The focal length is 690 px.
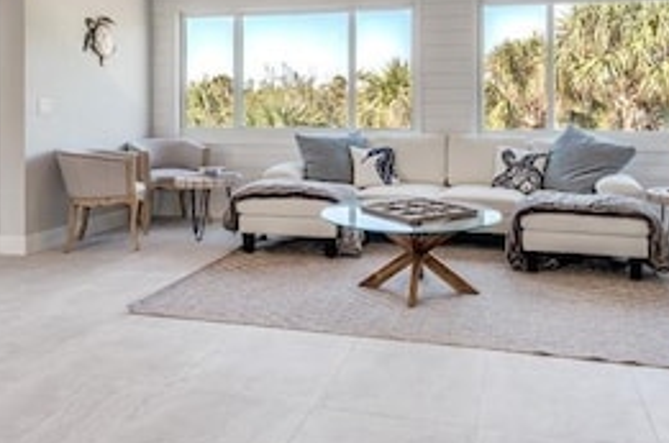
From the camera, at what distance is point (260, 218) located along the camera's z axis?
548cm

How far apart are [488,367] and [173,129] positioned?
15.7 feet

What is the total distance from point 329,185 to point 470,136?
1.58 meters

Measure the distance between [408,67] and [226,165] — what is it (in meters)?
2.10

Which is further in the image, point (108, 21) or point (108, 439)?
point (108, 21)

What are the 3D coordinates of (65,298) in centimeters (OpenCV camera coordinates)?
(-161, 42, 423)

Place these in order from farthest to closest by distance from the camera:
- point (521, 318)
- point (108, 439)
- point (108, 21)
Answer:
point (108, 21) > point (521, 318) > point (108, 439)

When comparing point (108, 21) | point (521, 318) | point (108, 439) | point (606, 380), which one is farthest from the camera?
point (108, 21)

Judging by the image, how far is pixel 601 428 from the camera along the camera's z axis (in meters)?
2.65

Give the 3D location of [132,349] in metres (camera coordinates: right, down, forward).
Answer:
(-0.96, 0.57, 3.40)

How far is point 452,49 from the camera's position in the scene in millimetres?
6271

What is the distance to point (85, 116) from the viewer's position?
592cm

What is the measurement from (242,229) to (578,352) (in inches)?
114

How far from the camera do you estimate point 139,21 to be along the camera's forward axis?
22.0ft

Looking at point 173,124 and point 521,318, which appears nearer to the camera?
point 521,318

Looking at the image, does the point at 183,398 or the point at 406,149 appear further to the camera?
the point at 406,149

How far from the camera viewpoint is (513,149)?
19.4 ft

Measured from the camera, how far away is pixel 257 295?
14.1 ft

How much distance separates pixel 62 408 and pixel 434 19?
4.78m

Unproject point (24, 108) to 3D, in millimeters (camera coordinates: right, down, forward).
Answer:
(-2381, -889, 5163)

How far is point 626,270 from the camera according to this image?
5.03 m

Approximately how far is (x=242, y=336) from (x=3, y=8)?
335cm

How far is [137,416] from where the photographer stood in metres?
2.73
